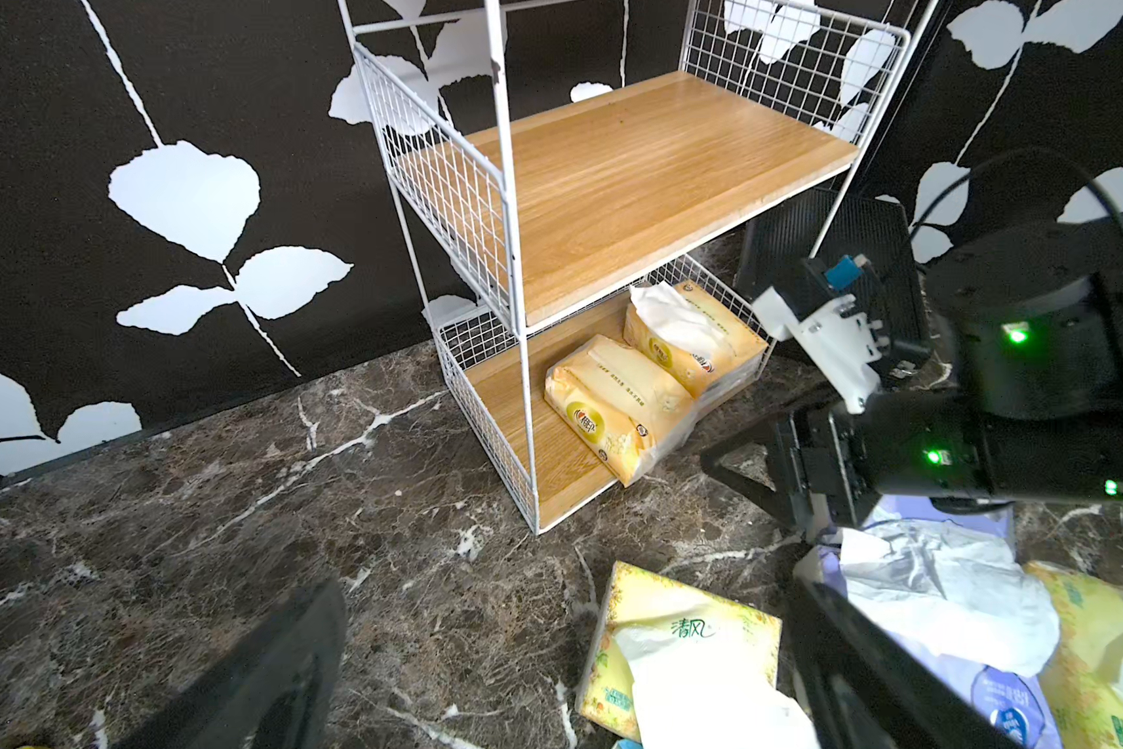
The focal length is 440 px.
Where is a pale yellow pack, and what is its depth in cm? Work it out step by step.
Position in the image: (627, 406)
Opposite edges: (576, 351), (666, 450)
Size in the image = sqrt((666 - 576)^2 + (450 - 351)^2) = 134 px
Physical size ≈ 12.6 cm
Distance from the camera = focal length * physical size / size in the image = 440 * 12.6 / 134 = 41.4 cm
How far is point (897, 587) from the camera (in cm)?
29.9
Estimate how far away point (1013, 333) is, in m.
0.170
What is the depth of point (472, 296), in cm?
57.7
